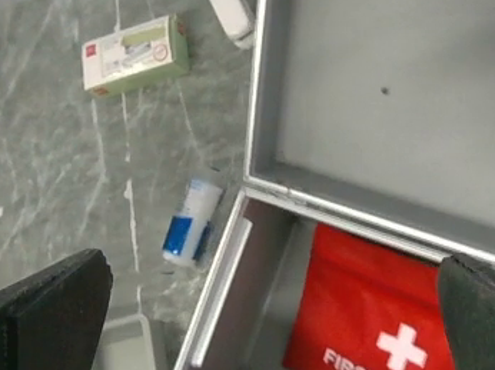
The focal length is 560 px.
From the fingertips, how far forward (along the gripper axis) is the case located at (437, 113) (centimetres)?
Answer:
19.2 centimetres
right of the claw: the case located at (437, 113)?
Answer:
yep
